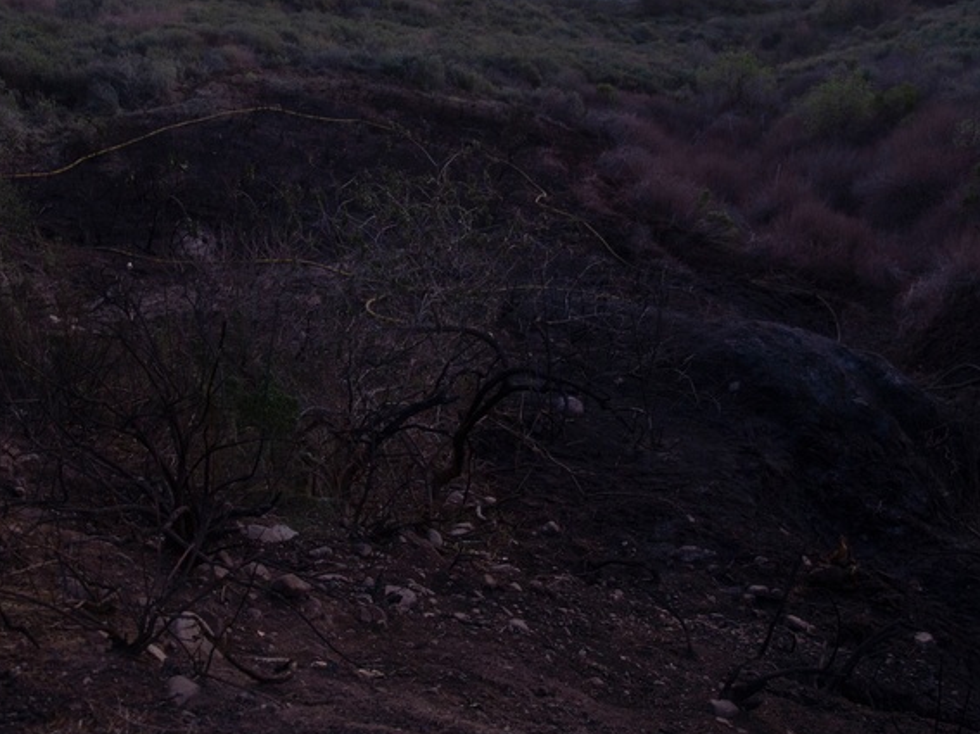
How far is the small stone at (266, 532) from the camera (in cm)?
456.2
